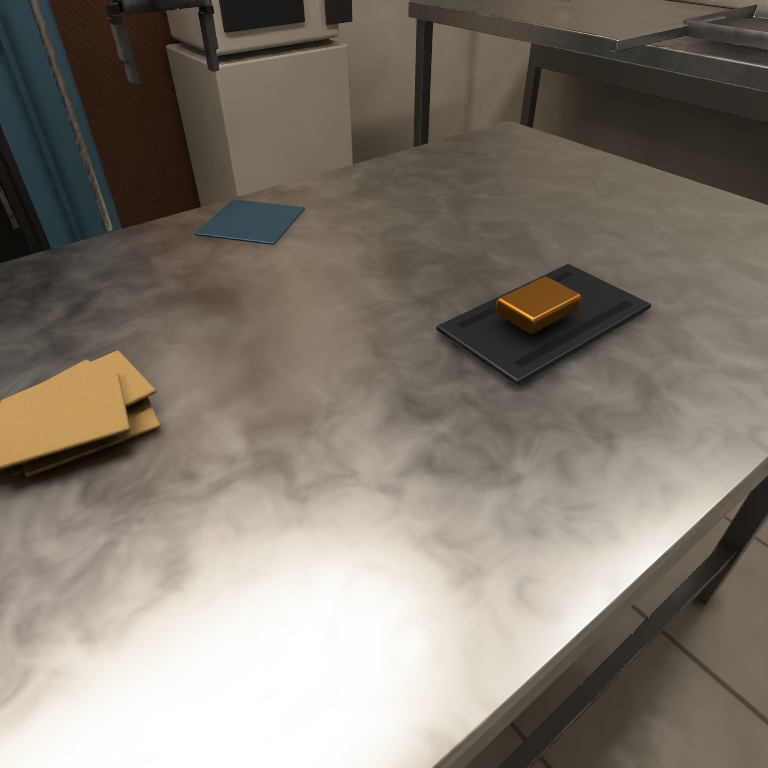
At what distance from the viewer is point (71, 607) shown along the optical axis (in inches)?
16.98

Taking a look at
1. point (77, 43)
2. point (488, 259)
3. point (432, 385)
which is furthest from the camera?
point (77, 43)

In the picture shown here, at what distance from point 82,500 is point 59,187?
1.559 m

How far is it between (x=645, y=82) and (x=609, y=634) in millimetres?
2231

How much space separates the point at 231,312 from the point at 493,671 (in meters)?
0.509

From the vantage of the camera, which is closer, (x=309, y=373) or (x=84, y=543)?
(x=84, y=543)

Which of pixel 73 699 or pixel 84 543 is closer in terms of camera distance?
pixel 73 699

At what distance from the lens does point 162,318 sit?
71.7 cm

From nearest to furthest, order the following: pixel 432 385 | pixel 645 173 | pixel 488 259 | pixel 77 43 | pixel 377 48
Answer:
pixel 432 385, pixel 488 259, pixel 645 173, pixel 77 43, pixel 377 48

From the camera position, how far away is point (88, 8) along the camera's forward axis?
6.832 ft

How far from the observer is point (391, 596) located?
436 millimetres

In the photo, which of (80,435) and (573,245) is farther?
(573,245)

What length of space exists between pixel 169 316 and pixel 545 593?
535 millimetres

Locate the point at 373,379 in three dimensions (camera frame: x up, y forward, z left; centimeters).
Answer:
(0.5, 62.7, 1.1)

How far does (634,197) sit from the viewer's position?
98.1cm

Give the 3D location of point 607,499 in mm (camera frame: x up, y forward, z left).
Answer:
(-99, 503, -192)

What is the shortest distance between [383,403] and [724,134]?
2662 millimetres

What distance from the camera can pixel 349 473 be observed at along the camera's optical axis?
52.7 cm

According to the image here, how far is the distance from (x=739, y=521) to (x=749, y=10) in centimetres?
167.9

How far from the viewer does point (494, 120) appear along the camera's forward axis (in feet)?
11.454

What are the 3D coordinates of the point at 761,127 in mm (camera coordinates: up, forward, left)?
(1055, 2404, -1552)

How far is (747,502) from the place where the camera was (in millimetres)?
1132

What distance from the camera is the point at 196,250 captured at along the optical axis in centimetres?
85.0
